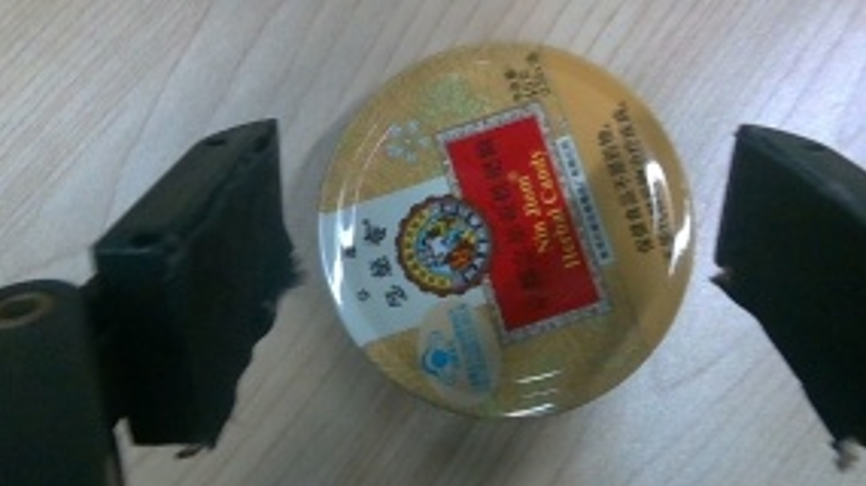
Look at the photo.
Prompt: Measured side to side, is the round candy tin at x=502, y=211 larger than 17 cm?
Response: No

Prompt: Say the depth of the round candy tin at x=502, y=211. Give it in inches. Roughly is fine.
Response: Around 5 in

